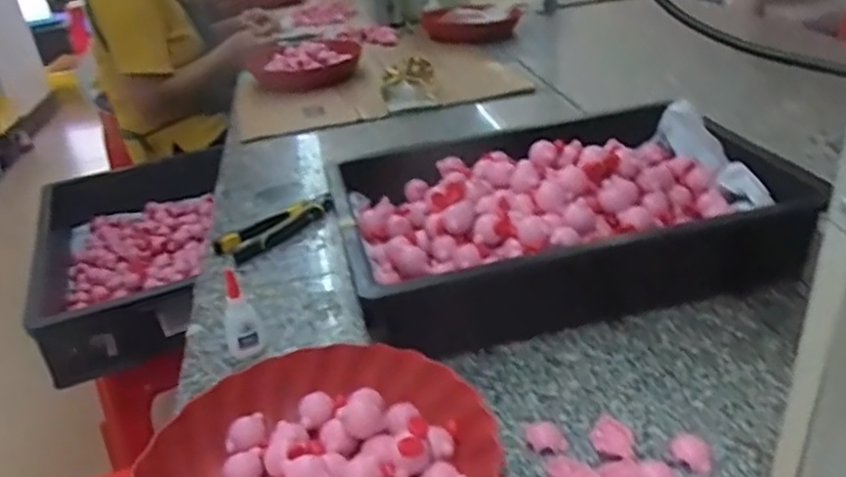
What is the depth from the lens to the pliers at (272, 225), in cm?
87.6
